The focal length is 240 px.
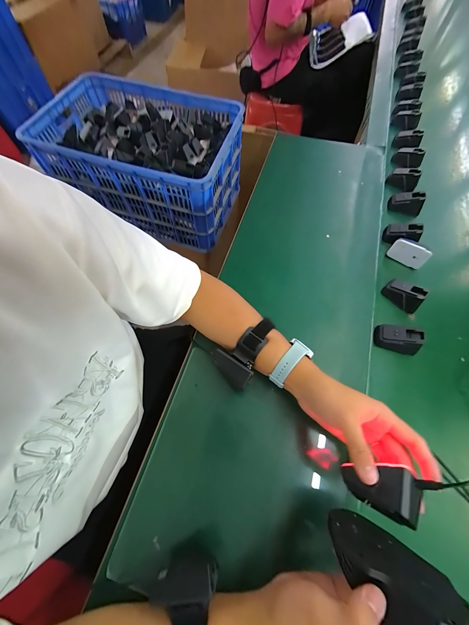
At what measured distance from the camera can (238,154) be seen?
2.977ft

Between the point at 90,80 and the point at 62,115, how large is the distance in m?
0.202

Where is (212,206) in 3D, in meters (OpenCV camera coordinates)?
(-0.068, -0.332, 0.758)

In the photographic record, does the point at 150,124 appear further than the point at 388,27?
No

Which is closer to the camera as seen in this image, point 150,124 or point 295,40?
point 150,124

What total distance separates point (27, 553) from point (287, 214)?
0.695 m

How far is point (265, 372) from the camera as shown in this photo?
1.170 feet

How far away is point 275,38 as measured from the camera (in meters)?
0.994

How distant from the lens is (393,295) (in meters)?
0.453

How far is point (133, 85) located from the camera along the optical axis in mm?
860

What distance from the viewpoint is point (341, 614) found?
195 mm

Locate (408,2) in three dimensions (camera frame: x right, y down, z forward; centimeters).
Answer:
(75.8, -135.2, 105.2)

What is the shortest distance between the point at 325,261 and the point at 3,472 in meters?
0.566

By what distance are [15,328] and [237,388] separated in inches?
10.26

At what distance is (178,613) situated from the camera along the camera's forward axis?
0.238 meters

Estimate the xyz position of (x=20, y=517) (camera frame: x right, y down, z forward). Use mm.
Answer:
(-218, 209, 245)

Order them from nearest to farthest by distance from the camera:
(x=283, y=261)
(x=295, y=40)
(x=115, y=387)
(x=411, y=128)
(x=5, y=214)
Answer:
(x=5, y=214) → (x=115, y=387) → (x=283, y=261) → (x=411, y=128) → (x=295, y=40)

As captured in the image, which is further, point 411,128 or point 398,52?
point 398,52

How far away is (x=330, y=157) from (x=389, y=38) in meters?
0.948

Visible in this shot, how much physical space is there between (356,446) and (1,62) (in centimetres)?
256.1

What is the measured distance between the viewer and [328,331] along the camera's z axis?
0.467m

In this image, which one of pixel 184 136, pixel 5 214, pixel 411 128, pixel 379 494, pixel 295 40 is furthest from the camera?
pixel 295 40

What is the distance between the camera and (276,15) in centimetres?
98.2
